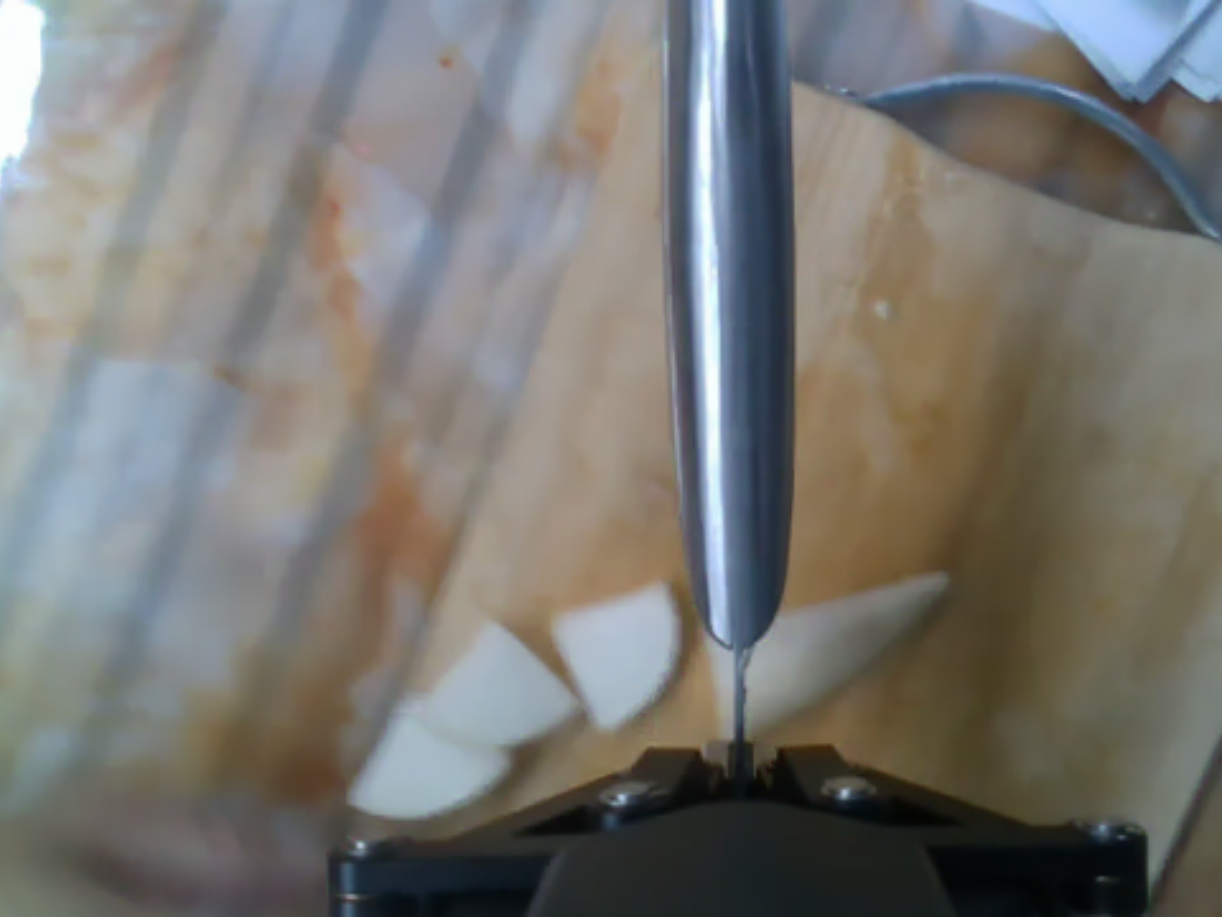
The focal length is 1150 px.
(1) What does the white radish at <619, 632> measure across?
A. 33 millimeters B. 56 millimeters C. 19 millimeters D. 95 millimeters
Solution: A.
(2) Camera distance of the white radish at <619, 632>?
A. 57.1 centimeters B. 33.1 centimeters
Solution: B.
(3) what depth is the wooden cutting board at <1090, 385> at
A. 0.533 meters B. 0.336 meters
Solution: B.
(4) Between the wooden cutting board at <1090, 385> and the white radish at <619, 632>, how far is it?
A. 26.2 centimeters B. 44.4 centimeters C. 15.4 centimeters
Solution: C.
